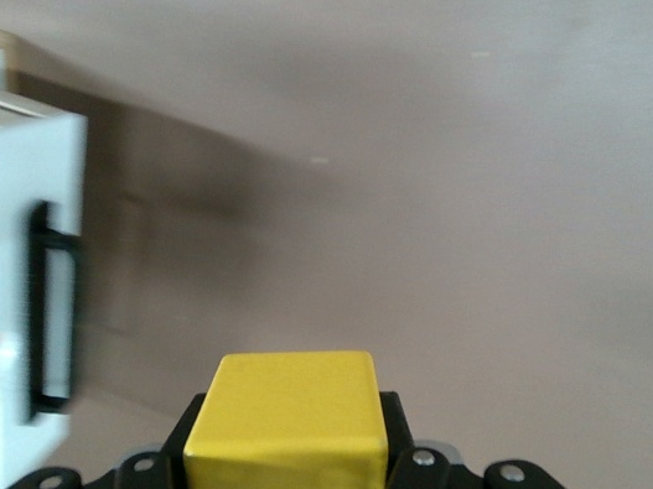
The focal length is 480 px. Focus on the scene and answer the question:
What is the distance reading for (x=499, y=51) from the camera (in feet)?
1.16

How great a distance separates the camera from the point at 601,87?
1.134 feet

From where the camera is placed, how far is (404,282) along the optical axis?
0.44 metres

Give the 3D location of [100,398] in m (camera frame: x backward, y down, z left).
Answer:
(-0.602, 0.193, 0.283)

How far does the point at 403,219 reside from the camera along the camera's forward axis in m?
0.42

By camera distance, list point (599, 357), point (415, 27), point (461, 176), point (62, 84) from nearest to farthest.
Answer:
point (415, 27) < point (461, 176) < point (599, 357) < point (62, 84)

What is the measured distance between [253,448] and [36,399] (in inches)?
13.61

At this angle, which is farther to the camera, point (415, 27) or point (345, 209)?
point (345, 209)

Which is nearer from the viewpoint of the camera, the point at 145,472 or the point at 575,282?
the point at 145,472

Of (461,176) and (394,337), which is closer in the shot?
(461,176)

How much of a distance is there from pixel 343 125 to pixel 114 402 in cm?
45.5

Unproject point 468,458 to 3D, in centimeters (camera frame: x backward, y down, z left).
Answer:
(-49.8, 22.3, -14.8)

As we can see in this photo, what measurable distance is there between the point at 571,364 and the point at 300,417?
0.39 m

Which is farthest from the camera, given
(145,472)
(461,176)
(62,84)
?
(62,84)

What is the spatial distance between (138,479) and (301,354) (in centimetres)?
5.6

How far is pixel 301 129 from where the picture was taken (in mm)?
412

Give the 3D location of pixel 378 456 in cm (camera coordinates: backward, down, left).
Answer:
(-11.3, 5.0, -1.2)

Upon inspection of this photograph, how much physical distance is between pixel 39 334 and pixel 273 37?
29.1 centimetres

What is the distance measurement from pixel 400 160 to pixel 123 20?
0.27 metres

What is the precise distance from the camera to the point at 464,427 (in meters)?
0.48

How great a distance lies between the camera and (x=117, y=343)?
56.0 cm

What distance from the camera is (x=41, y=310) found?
0.34m

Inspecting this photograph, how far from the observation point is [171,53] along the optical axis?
1.363ft
